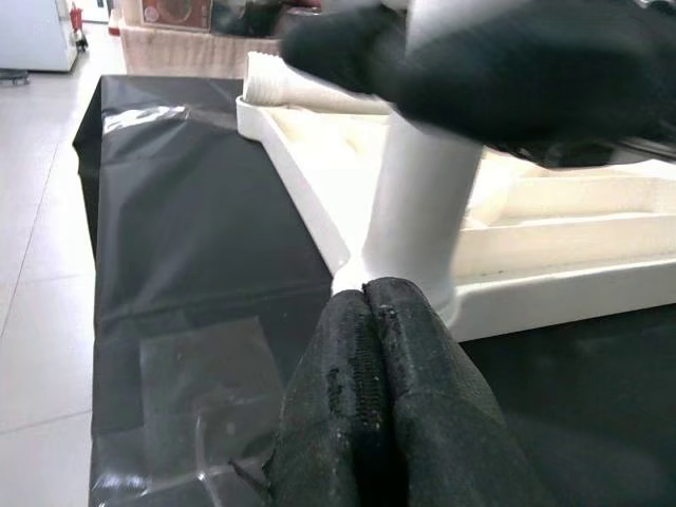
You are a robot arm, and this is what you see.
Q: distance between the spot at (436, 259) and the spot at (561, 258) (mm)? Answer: 100
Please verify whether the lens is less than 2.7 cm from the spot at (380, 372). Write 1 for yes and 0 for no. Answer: 0
